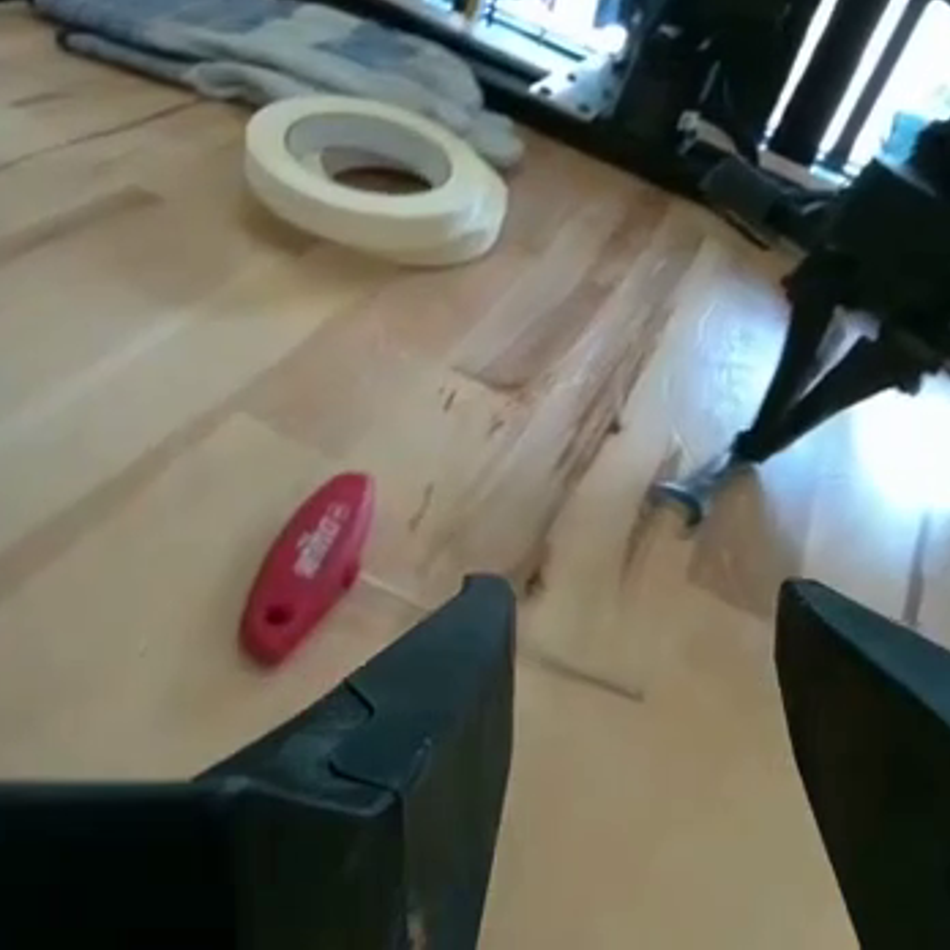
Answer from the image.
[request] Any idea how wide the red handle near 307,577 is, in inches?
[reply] ~1 in
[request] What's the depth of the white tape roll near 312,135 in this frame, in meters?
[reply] ~0.45 m
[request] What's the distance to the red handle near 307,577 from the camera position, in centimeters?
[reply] ~27 cm
